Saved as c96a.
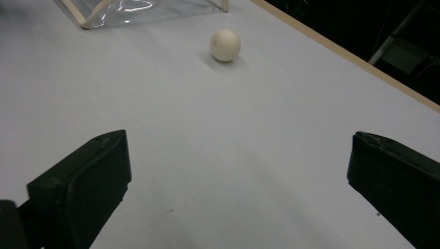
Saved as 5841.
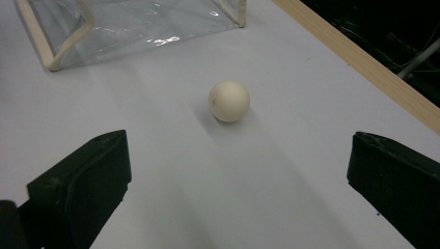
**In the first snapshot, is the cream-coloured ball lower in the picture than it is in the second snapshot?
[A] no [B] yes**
A

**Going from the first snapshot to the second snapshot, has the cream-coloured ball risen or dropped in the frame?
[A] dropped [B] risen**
A

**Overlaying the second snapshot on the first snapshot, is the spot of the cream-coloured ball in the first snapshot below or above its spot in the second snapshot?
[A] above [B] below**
A

